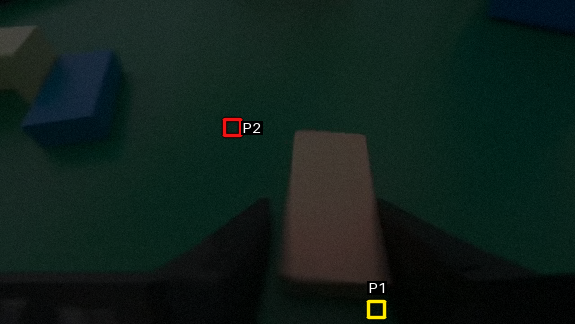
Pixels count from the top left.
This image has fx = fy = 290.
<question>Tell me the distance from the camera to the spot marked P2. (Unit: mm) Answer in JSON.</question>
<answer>{"value_mm": 135}</answer>
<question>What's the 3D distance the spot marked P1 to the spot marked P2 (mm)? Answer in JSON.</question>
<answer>{"value_mm": 94}</answer>
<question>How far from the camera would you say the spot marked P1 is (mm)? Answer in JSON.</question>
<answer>{"value_mm": 87}</answer>
